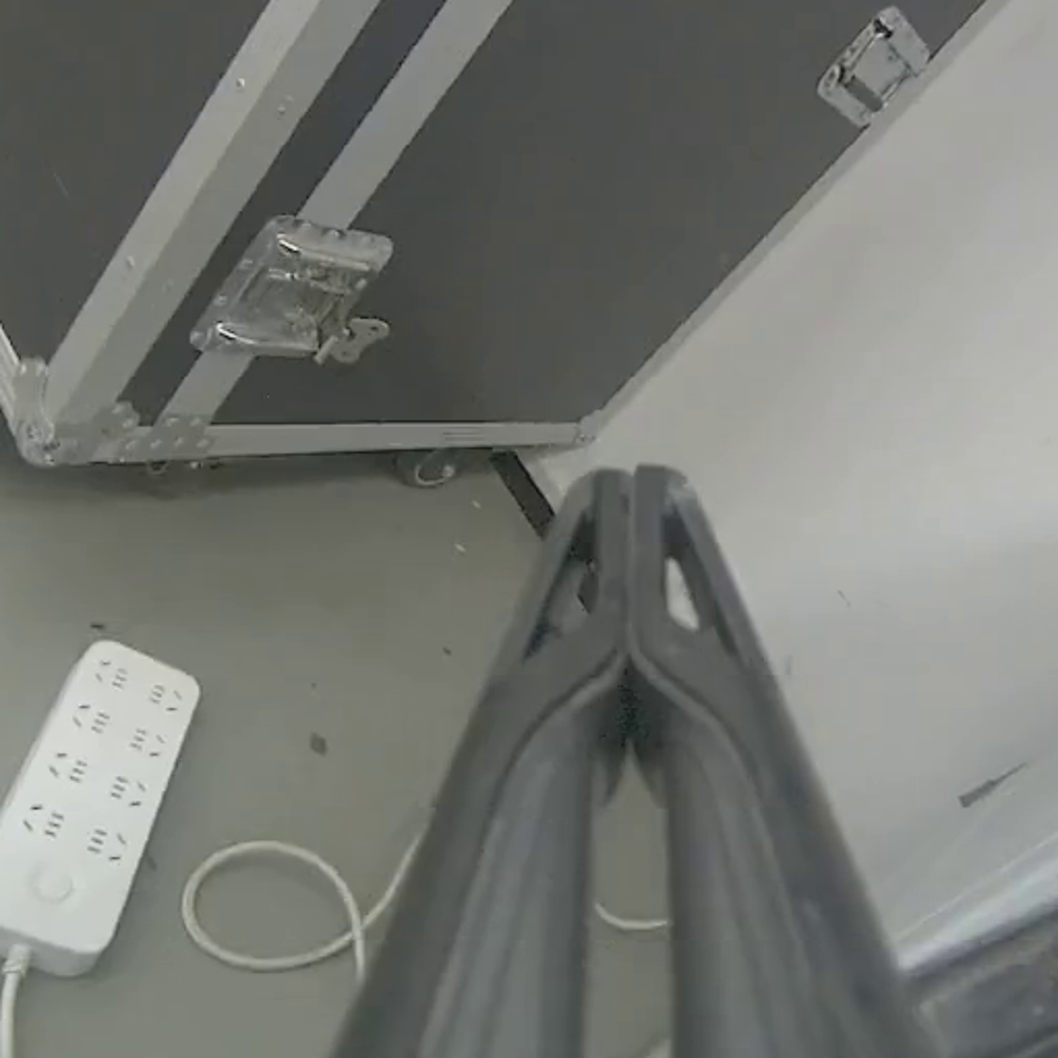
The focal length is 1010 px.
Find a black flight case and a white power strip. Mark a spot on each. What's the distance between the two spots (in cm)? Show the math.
Black flight case: at (321, 23), depth ≈ 66.6 cm
White power strip: at (73, 810), depth ≈ 70.2 cm
Offset across the image ≈ 56.9 cm
Depth offset = 70.2 - 66.6 = 3.6 cm
Distance = √(offset across the image² + depth offset²) = √(56.9² + 3.6²) = 57.0 cm
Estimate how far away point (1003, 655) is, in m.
1.062
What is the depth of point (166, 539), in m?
0.976
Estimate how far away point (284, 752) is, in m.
0.885
